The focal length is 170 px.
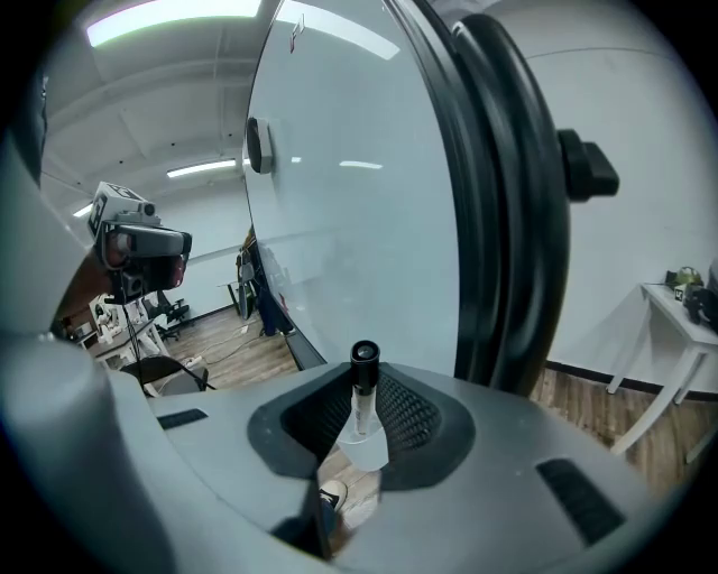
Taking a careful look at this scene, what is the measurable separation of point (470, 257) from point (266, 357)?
7.066 ft

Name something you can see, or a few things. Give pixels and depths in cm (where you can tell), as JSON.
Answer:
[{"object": "small see-through cup", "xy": [362, 445]}, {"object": "marker", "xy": [365, 362], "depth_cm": 9.7}]

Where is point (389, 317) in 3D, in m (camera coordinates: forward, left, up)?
(0.126, -0.021, -0.026)

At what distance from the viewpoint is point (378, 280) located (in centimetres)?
12.3

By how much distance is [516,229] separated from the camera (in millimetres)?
44

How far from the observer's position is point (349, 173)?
112 millimetres

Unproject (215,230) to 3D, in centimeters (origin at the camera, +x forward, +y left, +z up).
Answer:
(303.3, 332.1, 119.2)

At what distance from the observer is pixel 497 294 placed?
0.056 m

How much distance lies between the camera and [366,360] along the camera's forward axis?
0.098 meters

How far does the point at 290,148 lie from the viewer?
18.2 cm

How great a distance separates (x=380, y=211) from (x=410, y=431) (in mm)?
121

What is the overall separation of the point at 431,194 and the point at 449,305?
5.6 cm

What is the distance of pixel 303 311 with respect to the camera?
0.357 m

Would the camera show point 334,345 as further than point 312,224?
Yes

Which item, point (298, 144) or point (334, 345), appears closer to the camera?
point (298, 144)

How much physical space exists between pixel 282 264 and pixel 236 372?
189.8cm

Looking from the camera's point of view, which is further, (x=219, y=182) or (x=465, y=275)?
(x=219, y=182)

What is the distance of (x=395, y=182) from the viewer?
0.085 metres
